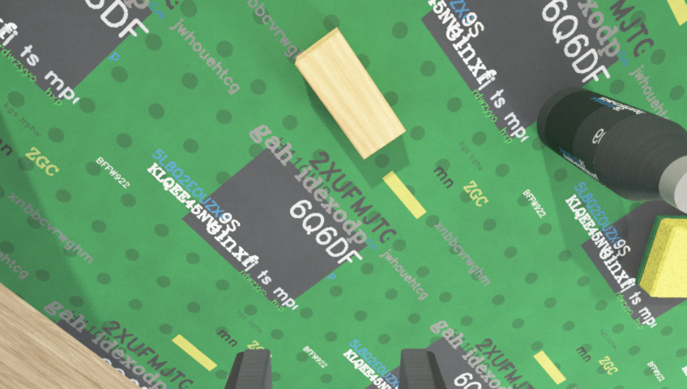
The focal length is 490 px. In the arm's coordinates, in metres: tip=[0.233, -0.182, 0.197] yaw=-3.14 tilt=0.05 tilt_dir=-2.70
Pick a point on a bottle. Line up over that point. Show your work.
Bottle: pixel (617, 145)
Spot straight below the gripper: (322, 138)
Offset right in the picture ~ 0.177 m
Offset up in the picture ~ 0.026 m
Picture right, in the arm's axes = (cos(yaw), sin(yaw)) = (cos(-3.14), sin(-3.14)) = (-1.000, -0.002)
Picture up, in the arm's axes = (-sin(yaw), cos(yaw)) = (0.002, -1.000)
Move = offset right * picture right + offset up * picture up = 0.177 * (-1.000, -0.002) + 0.026 * (0.002, -1.000) = (-0.177, -0.026) m
New position = tip + move = (0.233, -0.182) + (-0.177, -0.026) = (0.056, -0.208) m
Distance to move = sqrt((-0.177)**2 + (-0.026)**2) = 0.179 m
Lined up to begin with (within 0.02 m)? 0.179 >= 0.02, so no
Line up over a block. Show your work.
Block: pixel (349, 93)
Spot straight below the gripper: (322, 138)
Offset right in the picture ~ 0.018 m
Offset up in the picture ~ 0.045 m
Picture right, in the arm's axes = (cos(yaw), sin(yaw)) = (cos(-3.14), sin(-3.14)) = (-1.000, -0.002)
Picture up, in the arm's axes = (-sin(yaw), cos(yaw)) = (0.002, -1.000)
Move = offset right * picture right + offset up * picture up = 0.018 * (-1.000, -0.002) + 0.045 * (0.002, -1.000) = (-0.018, -0.045) m
New position = tip + move = (0.233, -0.182) + (-0.018, -0.045) = (0.215, -0.227) m
Distance to move = sqrt((-0.018)**2 + (-0.045)**2) = 0.048 m
Lined up to begin with (within 0.02 m)? 0.048 >= 0.02, so no
